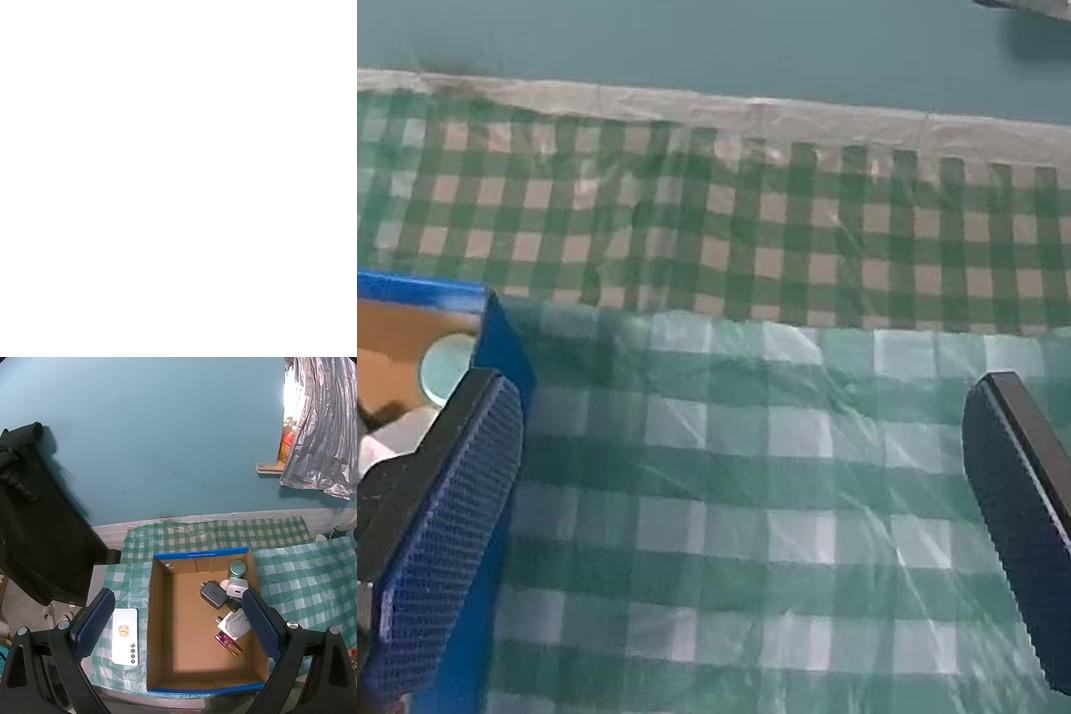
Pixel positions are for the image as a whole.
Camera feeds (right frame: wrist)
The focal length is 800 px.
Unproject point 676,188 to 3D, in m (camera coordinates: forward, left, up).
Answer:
(0.900, 0.044, 0.192)

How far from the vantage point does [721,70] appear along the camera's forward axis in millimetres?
870

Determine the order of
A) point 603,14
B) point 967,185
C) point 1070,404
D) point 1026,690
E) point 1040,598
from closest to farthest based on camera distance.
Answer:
point 1040,598
point 1026,690
point 1070,404
point 603,14
point 967,185

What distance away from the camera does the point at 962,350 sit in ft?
1.544

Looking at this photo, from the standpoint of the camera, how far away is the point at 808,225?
900mm

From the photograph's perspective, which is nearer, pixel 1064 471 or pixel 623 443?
pixel 1064 471

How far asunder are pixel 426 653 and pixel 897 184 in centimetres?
90.1

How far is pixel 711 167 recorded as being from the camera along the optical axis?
0.913 meters

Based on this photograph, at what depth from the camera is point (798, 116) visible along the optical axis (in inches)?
36.01

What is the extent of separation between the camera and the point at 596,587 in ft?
1.379

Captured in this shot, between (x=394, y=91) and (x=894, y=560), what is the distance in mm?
885

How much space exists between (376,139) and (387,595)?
39.66 inches

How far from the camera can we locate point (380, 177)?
941mm

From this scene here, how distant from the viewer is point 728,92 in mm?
901

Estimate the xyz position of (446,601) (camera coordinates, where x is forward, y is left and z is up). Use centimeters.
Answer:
(9.3, 3.3, -3.2)

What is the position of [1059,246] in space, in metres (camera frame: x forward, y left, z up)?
(0.883, -0.413, 0.118)

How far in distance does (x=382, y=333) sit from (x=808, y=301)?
0.530 m

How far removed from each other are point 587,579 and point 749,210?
1.879 feet

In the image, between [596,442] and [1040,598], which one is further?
[596,442]

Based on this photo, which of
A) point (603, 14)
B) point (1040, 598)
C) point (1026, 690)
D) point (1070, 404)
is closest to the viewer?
point (1040, 598)

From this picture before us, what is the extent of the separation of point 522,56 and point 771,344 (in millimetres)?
599

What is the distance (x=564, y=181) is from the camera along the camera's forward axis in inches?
36.42
